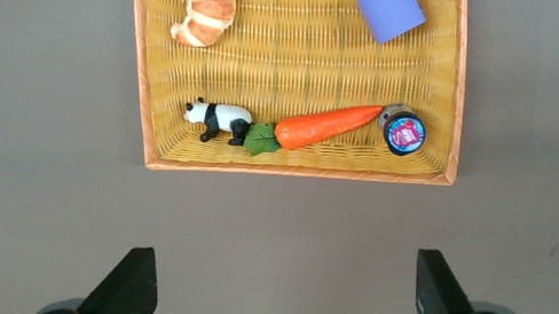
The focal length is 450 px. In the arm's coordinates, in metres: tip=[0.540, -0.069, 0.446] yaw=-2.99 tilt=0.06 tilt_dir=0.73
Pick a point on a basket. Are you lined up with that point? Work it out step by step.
Basket: pixel (299, 52)
Going straight down, the gripper lands at: (321, 118)
Error right in the picture ≈ -0.027 m
Error up in the picture ≈ 0.085 m
Picture right, in the arm's axes = (cos(yaw), sin(yaw)) = (cos(-2.99), sin(-2.99)) = (-0.989, -0.151)
Picture up, in the arm's axes = (-sin(yaw), cos(yaw)) = (0.151, -0.989)
Move = error right · picture right + error up · picture up = -0.027 · (-0.989, -0.151) + 0.085 · (0.151, -0.989) = (0.040, -0.080) m
New position = tip + move = (0.540, -0.069) + (0.040, -0.080) = (0.580, -0.149) m
Distance to move = √(0.040² + (-0.080)²) = 0.089 m
Lined up (within 0.02 m)? 0.089 ≥ 0.02, so no
